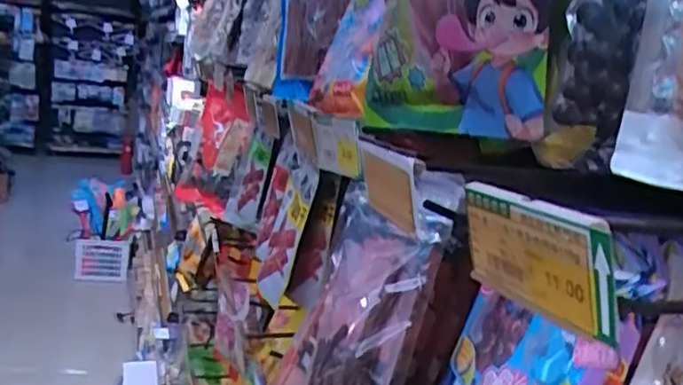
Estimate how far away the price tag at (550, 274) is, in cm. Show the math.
Endpoints: (469, 183), (614, 347)
Real size ≈ 8.3 cm
Apparent size = √((614 - 469)² + (347 - 183)²) = 219 px
Focal length ≈ 680 px
Depth = focal length · real size / apparent size = 680 · 8.3 / 219 = 25.8 cm
